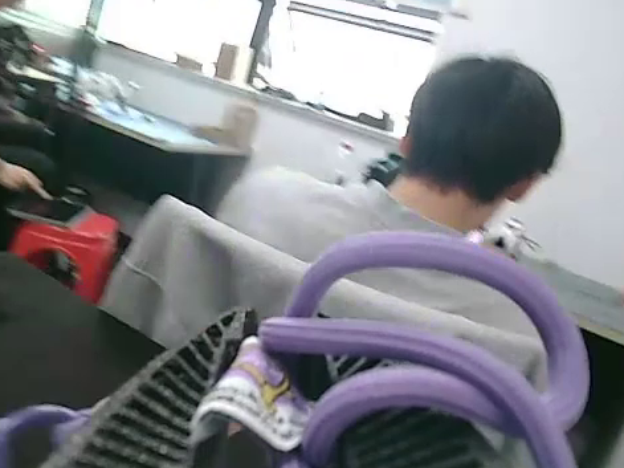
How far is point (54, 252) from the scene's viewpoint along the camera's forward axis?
6.232ft

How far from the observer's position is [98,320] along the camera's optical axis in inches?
28.56

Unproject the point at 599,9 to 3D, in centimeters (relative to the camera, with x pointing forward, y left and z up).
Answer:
(205.1, -99.9, 77.9)

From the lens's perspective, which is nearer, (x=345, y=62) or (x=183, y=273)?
(x=183, y=273)

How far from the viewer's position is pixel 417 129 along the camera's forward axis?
0.718m

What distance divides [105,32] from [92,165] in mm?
919

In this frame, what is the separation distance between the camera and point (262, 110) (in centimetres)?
295.0

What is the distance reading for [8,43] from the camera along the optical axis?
205.7 cm

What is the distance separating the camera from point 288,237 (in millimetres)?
723

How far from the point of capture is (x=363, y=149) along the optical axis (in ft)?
8.692

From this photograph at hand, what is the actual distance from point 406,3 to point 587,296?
144.0 cm

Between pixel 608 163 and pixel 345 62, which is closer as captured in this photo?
pixel 608 163

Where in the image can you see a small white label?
[248, 395]

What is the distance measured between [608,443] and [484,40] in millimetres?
1453

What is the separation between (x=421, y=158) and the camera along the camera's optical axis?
2.363 ft

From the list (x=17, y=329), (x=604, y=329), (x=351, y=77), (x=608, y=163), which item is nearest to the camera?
(x=17, y=329)

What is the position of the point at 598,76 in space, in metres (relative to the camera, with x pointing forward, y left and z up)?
(2.036, -0.984, 0.543)

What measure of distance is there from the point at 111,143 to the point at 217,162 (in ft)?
1.769
